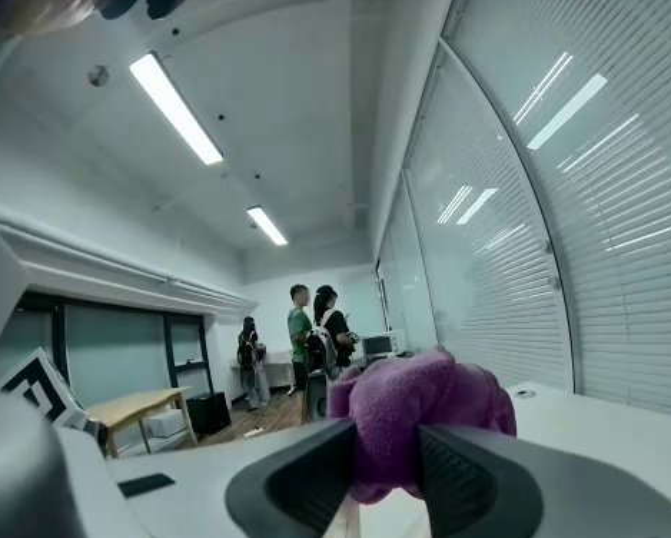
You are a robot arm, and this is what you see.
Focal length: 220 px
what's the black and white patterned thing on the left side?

It looks like a panel or box face with a black and white square marker pattern on it.

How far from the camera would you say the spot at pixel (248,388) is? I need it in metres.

Looks like 3.19 m.

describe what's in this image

A gripper holds a bunched purple cloth over a white table in an office-like room, with a few people standing in the background and glass partitions with blinds on the right.

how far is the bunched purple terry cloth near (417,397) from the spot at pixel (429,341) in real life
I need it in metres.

They're about 1.74 m apart.

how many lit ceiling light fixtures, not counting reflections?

Two

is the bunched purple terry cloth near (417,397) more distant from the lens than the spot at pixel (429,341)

No

